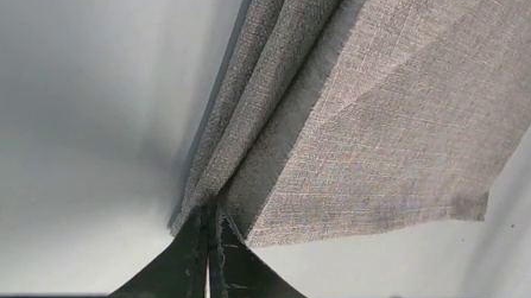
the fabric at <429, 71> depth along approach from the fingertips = 7.7 centimetres
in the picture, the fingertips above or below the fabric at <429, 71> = below
